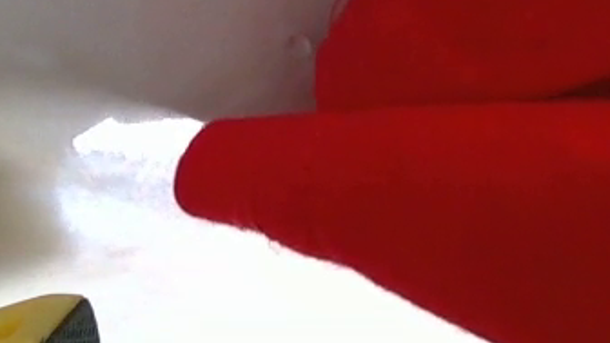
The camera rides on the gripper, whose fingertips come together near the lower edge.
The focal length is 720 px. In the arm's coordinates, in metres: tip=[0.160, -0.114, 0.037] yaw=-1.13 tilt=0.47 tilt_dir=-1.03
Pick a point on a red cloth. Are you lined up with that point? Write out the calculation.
Red cloth: pixel (600, 131)
Where the gripper would land: (235, 225)
Offset right in the picture ≈ 0.015 m
Offset up in the picture ≈ 0.039 m
Picture right, in the arm's axes = (cos(yaw), sin(yaw)) = (cos(-1.13), sin(-1.13)) = (0.427, -0.904)
Picture up, in the arm's axes = (-sin(yaw), cos(yaw)) = (0.904, 0.427)
Move = offset right × picture right + offset up × picture up = 0.015 × (0.427, -0.904) + 0.039 × (0.904, 0.427) = (0.042, 0.003) m
New position = tip + move = (0.160, -0.114) + (0.042, 0.003) = (0.202, -0.111) m
Distance to move = √(0.042² + 0.003²) = 0.042 m
Lined up (within 0.02 m)? 0.042 ≥ 0.02, so no
